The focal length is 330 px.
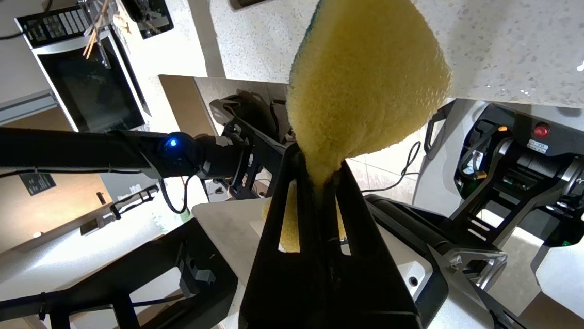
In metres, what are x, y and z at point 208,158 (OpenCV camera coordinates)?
(-0.155, -0.011, 0.615)

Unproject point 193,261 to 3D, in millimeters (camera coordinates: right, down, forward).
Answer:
(-89, 86, 295)

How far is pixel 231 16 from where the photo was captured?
1.553 feet

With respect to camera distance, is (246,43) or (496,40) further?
(246,43)

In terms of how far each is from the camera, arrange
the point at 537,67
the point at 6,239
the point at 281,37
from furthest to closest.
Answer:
the point at 6,239, the point at 281,37, the point at 537,67

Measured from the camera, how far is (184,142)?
1.890ft

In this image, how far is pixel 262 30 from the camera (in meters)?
0.422

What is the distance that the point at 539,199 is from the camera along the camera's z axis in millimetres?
837

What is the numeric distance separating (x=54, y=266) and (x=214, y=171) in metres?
3.123

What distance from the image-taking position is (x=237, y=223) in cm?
33.9

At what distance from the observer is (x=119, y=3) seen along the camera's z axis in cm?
100.0

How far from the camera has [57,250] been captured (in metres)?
2.902

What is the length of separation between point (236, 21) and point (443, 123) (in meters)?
0.771

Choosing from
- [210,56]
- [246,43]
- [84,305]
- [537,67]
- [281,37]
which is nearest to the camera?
[537,67]

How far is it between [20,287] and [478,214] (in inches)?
136.79

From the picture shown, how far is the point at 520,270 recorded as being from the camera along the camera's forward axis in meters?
1.034

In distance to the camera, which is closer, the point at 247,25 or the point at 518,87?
the point at 518,87

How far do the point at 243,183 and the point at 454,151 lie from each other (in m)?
0.677

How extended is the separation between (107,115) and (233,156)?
97.7 centimetres

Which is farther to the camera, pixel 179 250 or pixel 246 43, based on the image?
pixel 246 43

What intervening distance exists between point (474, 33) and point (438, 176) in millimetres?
952

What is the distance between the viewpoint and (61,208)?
9.900 feet

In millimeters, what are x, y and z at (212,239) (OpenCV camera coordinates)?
(-73, 68, 301)
